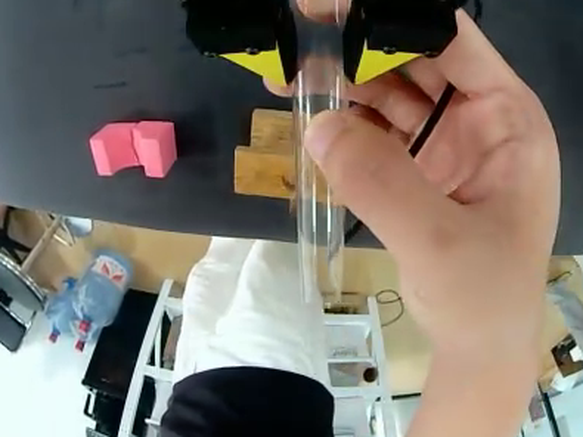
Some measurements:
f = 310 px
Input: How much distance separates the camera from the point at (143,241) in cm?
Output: about 147.9 centimetres
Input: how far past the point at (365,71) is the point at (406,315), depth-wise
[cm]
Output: about 170.2 centimetres
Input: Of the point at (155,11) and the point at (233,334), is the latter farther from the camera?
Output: yes
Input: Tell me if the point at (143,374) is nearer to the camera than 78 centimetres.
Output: no
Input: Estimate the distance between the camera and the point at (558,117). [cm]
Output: about 23.8 centimetres
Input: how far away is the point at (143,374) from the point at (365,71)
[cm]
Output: about 153.3 centimetres
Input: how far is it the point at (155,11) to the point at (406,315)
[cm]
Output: about 195.0 centimetres
